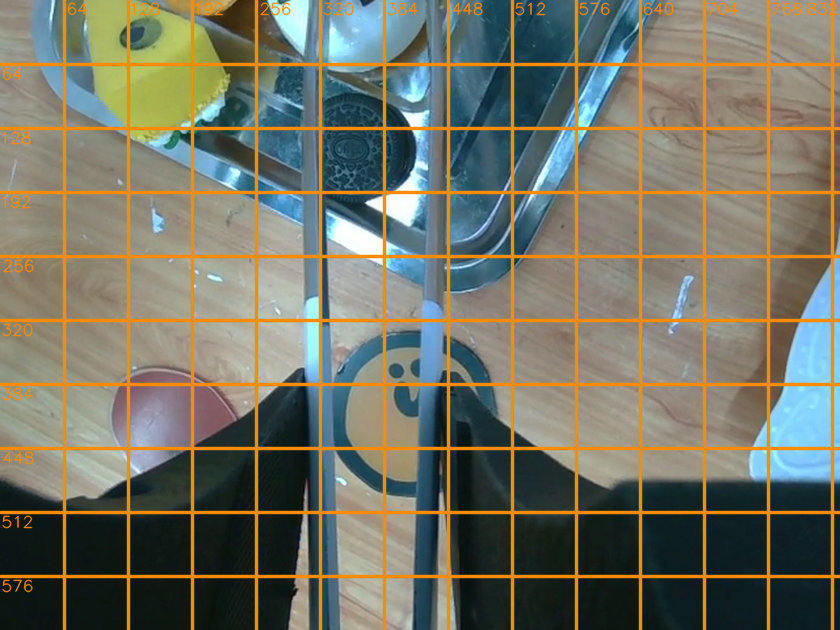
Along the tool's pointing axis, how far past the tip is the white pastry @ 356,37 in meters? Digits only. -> 0.136
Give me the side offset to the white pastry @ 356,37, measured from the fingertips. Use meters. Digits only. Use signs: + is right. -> -0.012
